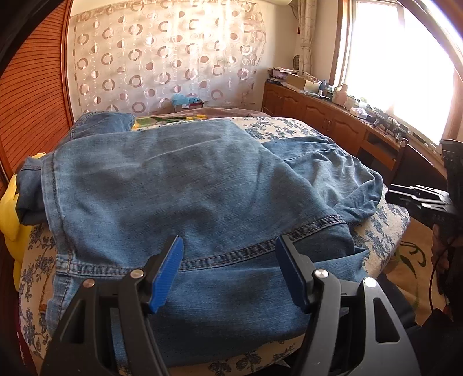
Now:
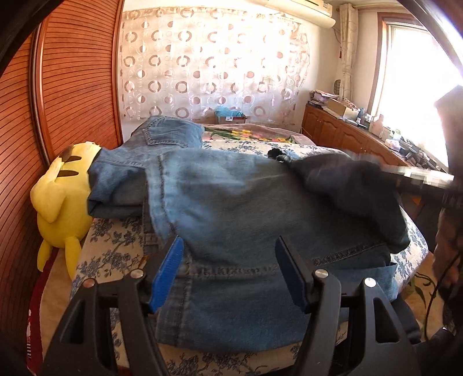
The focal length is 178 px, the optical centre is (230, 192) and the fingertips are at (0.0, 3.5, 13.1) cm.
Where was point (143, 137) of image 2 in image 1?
[69, 137]
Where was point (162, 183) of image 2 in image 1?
[54, 179]
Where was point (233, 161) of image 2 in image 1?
[131, 142]
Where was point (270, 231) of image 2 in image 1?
[162, 219]
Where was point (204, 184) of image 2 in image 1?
[95, 172]
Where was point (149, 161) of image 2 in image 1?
[45, 160]
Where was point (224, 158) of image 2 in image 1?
[122, 139]
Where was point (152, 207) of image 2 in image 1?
[46, 205]
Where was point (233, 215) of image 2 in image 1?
[125, 202]
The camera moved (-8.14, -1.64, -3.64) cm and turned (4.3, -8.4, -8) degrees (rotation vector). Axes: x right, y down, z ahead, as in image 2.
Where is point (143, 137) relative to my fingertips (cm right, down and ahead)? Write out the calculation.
In image 1: (69, 137)
Lens distortion: too large to triangulate
Estimated depth ≈ 29.6 cm
Right of the camera ≈ -16.2 cm
Down from the camera ≈ -10.3 cm
Offset = (right, down, depth) − fingertips = (-16.2, -10.3, 29.6) − (0.0, 3.5, 13.1) = (-16.2, -13.8, 16.5) cm
Between the fingers? no
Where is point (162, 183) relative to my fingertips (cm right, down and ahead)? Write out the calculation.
In image 1: (54, 179)
Lens distortion: too large to triangulate
Estimated depth ≈ 16.8 cm
Right of the camera ≈ -6.7 cm
Down from the camera ≈ -0.9 cm
Offset = (right, down, depth) − fingertips = (-6.7, -0.9, 16.8) − (0.0, 3.5, 13.1) = (-6.7, -4.4, 3.7) cm
Between the fingers? no
